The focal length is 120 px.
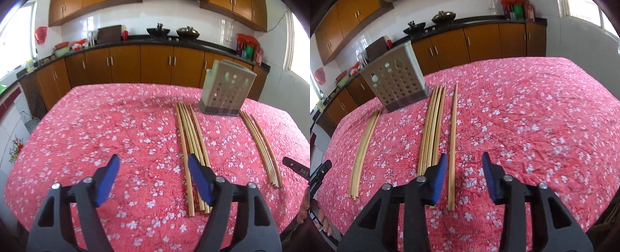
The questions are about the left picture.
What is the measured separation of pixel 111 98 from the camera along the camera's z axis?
0.33 meters

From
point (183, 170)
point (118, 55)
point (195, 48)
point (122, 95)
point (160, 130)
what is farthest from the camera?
point (118, 55)

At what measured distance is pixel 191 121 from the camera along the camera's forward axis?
266mm

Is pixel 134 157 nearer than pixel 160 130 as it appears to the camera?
Yes

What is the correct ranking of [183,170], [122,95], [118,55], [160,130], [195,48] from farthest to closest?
[118,55], [195,48], [122,95], [160,130], [183,170]

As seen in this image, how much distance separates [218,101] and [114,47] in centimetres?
141.1

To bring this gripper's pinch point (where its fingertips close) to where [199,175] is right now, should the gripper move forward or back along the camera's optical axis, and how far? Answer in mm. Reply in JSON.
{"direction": "back", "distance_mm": 43}

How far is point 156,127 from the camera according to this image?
252 mm

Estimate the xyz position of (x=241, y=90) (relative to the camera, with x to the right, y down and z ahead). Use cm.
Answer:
(23.1, -9.6, 24.5)

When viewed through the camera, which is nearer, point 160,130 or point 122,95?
point 160,130

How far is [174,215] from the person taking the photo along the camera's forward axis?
0.13m

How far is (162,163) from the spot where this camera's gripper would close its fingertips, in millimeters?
66

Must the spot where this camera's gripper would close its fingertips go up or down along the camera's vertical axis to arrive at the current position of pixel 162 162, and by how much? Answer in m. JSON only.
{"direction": "down", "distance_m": 0.024}

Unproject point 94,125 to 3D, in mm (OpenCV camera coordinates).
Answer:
(-135, -2, 248)

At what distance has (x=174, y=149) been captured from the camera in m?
0.21

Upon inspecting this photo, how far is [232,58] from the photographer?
3.631ft

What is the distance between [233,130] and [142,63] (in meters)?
1.35

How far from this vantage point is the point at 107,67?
1.33 meters

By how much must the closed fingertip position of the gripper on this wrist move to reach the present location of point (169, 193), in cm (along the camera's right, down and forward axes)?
(2.2, 6.2, 2.0)

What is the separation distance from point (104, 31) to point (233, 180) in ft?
7.35

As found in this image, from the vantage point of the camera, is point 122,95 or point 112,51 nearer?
point 122,95

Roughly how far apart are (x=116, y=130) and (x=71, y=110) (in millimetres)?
188

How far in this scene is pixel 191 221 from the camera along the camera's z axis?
0.12 m

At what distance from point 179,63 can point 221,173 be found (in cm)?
140.3

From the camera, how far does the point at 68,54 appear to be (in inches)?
45.98

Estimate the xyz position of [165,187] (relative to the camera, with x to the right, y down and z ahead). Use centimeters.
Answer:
(1.7, 8.9, 15.9)

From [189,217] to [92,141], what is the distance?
0.709ft
